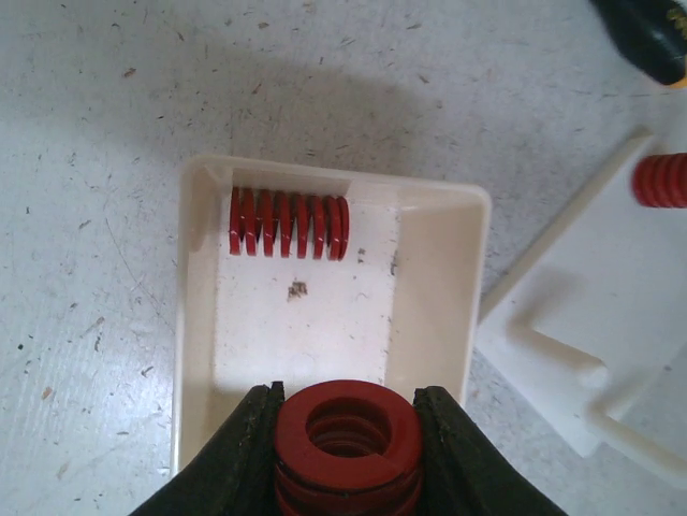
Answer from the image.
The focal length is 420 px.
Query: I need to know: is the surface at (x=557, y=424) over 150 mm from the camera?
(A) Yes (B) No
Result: A
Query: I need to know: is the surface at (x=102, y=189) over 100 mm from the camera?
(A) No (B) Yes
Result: B
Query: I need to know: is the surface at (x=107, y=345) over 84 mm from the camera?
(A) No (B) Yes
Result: B
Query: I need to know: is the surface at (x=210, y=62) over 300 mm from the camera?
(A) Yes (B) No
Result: B
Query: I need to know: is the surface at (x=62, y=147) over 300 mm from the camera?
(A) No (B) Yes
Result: A
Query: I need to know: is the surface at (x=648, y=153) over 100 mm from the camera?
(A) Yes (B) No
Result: A
